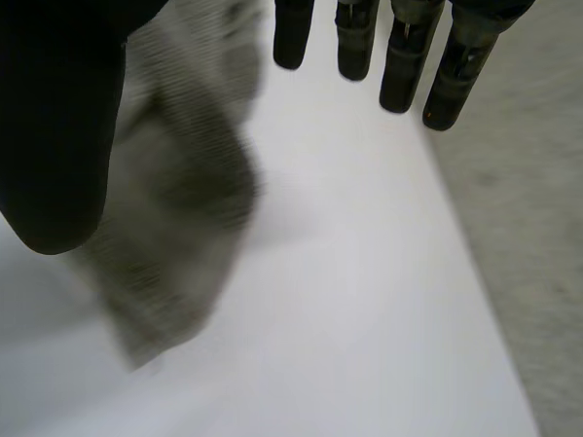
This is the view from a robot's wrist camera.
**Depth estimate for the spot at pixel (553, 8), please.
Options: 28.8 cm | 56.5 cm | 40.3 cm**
56.5 cm

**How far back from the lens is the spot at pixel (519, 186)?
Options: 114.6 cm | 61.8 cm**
61.8 cm

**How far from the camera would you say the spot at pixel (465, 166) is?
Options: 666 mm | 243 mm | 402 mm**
666 mm

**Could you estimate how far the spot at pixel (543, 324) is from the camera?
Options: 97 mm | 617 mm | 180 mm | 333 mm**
617 mm

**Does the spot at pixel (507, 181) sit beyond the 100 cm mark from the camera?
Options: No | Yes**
No

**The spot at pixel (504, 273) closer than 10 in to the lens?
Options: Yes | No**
No

